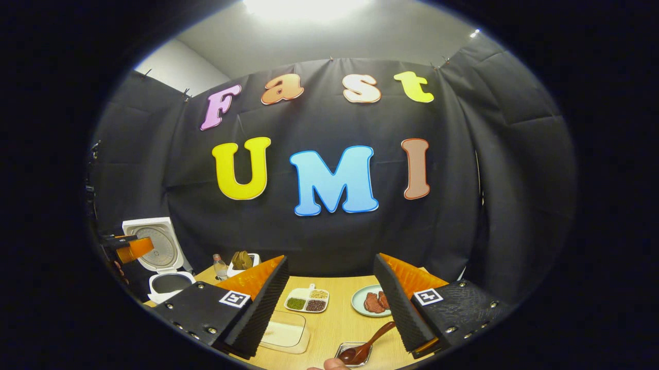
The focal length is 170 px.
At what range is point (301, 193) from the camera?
70.3 cm

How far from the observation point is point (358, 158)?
2.290 feet

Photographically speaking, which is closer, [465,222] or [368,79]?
[465,222]

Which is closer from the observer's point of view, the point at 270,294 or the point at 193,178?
the point at 270,294

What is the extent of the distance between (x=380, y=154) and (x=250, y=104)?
75.7 cm

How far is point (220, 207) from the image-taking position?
0.718m

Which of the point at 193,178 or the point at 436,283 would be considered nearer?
the point at 436,283

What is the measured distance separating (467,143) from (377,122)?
1.681 feet

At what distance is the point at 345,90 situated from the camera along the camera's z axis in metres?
0.732

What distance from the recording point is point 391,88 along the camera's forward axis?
2.359ft

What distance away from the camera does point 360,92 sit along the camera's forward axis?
73.0 centimetres

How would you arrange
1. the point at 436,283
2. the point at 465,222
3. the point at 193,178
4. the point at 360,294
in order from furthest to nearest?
1. the point at 193,178
2. the point at 465,222
3. the point at 360,294
4. the point at 436,283

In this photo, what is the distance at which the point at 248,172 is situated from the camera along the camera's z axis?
2.377 feet

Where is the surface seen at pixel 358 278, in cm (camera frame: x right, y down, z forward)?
(12.4, 45.5, 63.1)

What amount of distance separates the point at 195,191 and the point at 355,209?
85.3 cm

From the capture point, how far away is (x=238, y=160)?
2.386ft

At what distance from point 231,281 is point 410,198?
2.411 ft

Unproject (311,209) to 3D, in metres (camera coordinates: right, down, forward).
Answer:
(-0.083, 0.106, 0.699)

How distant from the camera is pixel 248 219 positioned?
28.05 inches

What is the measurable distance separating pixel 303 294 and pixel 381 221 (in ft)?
1.583

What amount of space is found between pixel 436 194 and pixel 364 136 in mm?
465

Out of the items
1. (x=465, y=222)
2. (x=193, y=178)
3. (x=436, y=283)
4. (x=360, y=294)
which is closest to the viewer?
(x=436, y=283)

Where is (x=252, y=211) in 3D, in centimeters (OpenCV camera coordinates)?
(-36.6, 12.8, 71.3)
